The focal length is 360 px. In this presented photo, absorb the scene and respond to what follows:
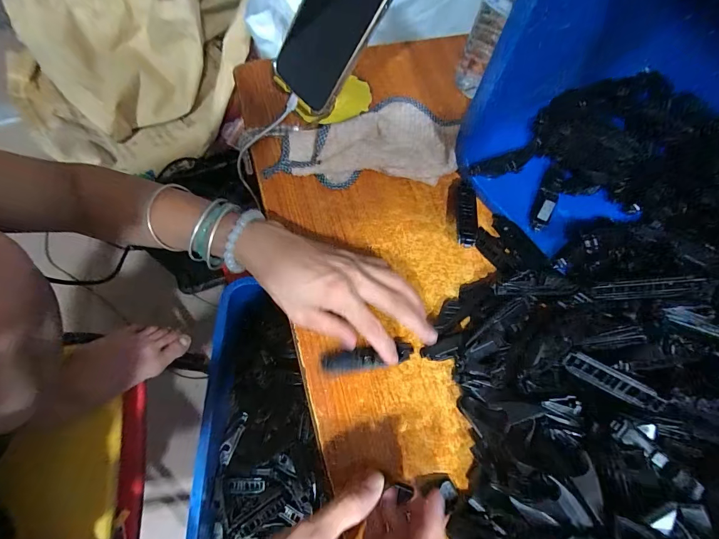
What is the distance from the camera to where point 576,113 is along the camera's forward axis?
0.381 m

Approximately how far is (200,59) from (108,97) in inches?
7.28

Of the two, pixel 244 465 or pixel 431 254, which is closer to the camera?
pixel 431 254

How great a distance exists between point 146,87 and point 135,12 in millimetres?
126

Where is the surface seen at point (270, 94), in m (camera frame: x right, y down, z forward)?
(-0.106, -0.209, 0.425)

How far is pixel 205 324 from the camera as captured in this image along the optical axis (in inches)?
36.27

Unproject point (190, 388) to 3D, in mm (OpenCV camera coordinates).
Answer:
(-391, 276, 824)

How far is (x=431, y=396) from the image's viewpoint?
12.02 inches

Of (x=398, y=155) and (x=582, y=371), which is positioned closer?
(x=582, y=371)

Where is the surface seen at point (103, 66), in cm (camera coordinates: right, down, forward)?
(-48.4, -38.3, 67.3)

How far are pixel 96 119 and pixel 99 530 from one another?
648 millimetres

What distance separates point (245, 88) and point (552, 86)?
0.346 metres

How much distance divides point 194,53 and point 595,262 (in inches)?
30.23

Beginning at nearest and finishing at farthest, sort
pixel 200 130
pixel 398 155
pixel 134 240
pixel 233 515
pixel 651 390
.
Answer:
pixel 651 390 < pixel 134 240 < pixel 398 155 < pixel 233 515 < pixel 200 130

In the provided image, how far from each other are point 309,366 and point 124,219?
20.3cm

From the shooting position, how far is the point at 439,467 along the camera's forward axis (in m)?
0.284

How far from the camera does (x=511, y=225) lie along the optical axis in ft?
1.202

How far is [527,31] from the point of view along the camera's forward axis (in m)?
0.273

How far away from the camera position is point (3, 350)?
213mm

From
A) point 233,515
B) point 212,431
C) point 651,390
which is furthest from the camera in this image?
point 212,431

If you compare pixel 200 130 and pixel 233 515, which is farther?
pixel 200 130

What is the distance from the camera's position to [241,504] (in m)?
0.540

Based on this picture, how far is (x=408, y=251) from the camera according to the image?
357 mm
